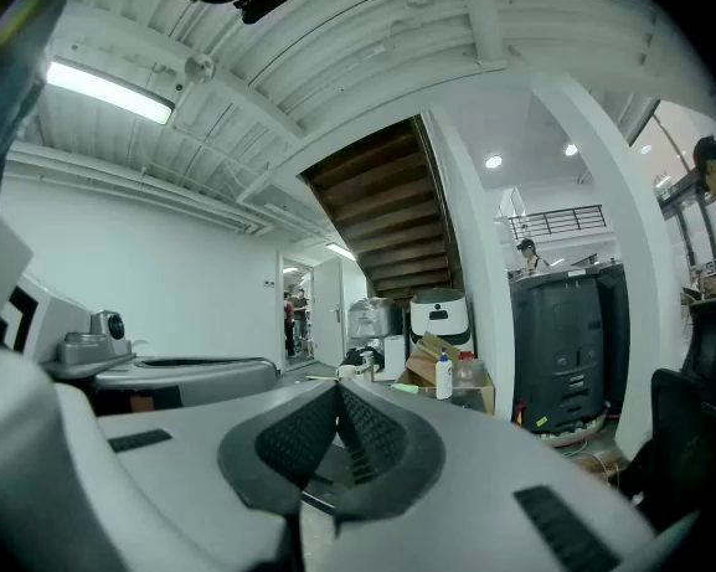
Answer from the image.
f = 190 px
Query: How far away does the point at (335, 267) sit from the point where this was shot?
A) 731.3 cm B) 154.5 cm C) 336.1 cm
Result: C
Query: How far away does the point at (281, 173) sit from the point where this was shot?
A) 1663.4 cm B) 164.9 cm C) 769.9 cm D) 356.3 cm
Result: B
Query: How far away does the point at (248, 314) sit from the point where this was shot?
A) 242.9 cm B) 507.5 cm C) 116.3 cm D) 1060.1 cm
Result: A
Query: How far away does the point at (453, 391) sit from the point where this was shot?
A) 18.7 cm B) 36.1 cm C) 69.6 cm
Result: C
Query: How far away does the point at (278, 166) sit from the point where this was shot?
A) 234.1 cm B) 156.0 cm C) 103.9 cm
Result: B
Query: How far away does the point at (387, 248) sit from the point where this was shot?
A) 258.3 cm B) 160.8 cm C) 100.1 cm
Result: A
